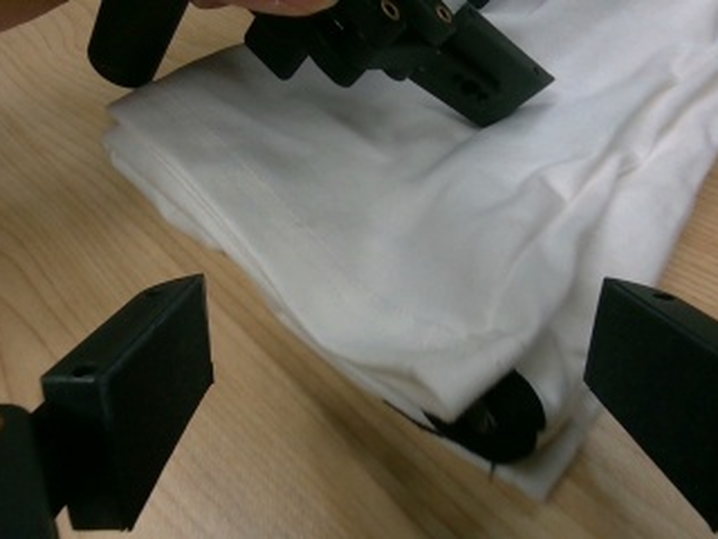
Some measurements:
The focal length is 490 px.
**Which is the more faraway one, point (34, 245) or point (663, 250)?
[A] point (663, 250)
[B] point (34, 245)**
B

**Which is the more faraway one, point (669, 490) or point (458, 64)?
[A] point (669, 490)
[B] point (458, 64)**
B

**Which is the more faraway one, point (580, 275) or point (573, 23)?
[A] point (580, 275)
[B] point (573, 23)**
B

**At what distance from the camera does point (638, 68) appear?
[A] 0.14 m
[B] 0.10 m**
A

**How much is the distance from point (663, 250) to point (669, 490)? A rough figure will do.**
0.05 m.

